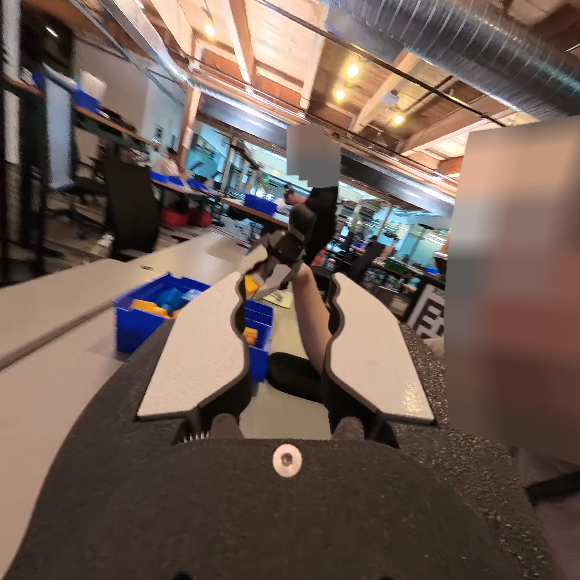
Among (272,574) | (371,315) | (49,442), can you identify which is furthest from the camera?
(49,442)

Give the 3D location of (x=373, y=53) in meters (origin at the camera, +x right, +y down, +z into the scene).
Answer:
(0.754, -2.142, 2.205)

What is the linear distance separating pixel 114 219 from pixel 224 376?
141.2cm

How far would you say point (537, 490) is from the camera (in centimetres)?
26.3

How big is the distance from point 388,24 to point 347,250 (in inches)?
68.38

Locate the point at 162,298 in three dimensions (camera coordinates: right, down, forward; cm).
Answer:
(-28.5, 2.0, 54.2)

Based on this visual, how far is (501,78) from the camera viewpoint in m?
1.987

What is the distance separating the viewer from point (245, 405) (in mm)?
77

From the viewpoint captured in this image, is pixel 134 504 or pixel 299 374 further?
pixel 299 374

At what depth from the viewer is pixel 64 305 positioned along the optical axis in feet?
1.676

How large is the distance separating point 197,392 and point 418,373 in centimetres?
6.4

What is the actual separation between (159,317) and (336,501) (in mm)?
442

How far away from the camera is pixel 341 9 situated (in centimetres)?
188.2

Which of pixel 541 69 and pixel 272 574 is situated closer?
pixel 272 574

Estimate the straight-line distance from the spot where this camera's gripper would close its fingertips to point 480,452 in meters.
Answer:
0.109

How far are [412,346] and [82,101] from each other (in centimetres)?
260.3

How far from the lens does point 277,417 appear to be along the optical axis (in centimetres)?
44.9

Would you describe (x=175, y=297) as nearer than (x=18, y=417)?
No

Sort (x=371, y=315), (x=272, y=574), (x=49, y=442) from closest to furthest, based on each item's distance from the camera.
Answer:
(x=272, y=574) → (x=371, y=315) → (x=49, y=442)

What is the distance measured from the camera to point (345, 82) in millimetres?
4366

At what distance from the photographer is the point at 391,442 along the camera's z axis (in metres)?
0.059

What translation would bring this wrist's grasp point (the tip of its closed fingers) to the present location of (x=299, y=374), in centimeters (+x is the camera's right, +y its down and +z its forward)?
(2.2, 20.1, 41.5)

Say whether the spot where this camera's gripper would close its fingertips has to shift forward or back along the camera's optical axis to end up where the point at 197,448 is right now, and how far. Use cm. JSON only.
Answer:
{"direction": "back", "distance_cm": 9.4}

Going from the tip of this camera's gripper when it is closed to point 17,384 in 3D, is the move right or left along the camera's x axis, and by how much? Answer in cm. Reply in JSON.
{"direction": "left", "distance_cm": 37.2}

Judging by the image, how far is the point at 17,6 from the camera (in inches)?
139.75

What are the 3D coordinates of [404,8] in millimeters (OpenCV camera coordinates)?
(822, -2026, 1748)

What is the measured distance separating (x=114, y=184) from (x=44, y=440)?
4.023ft
